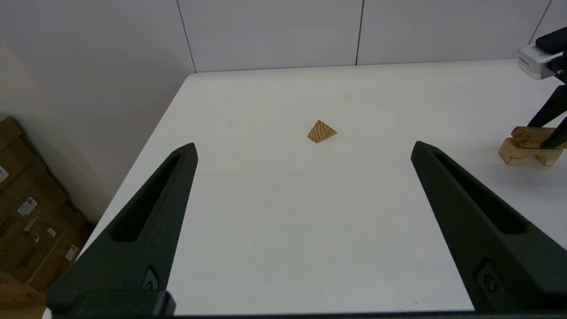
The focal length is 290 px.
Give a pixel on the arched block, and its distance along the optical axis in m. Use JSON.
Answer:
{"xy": [525, 151], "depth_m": 0.390}

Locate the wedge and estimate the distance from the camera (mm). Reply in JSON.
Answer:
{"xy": [322, 132], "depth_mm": 470}

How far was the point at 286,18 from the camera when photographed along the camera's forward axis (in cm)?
62.9

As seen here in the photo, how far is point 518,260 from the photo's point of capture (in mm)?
66

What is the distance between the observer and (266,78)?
0.664 meters

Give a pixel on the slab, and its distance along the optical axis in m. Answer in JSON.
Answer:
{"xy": [530, 132], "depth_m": 0.387}

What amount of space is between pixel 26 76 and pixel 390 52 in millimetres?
924

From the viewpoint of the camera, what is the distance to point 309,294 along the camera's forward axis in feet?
0.923

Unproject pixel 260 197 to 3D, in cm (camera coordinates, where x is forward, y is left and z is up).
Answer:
(38.2, 3.7, -4.5)

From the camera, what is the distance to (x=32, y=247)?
93.3 centimetres

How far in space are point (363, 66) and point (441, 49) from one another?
0.189 metres

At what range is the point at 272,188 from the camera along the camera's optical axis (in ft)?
1.289

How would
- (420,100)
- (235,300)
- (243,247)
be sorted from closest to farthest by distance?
1. (235,300)
2. (243,247)
3. (420,100)

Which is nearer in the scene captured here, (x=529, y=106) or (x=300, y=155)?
(x=300, y=155)

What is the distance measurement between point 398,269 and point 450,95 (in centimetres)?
42.3

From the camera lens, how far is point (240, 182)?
404mm

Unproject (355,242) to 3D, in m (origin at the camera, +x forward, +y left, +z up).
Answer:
(0.324, -0.077, -0.090)

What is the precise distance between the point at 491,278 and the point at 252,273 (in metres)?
0.258

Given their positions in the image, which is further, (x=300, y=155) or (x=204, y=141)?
(x=204, y=141)

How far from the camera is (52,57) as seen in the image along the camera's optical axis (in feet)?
2.251
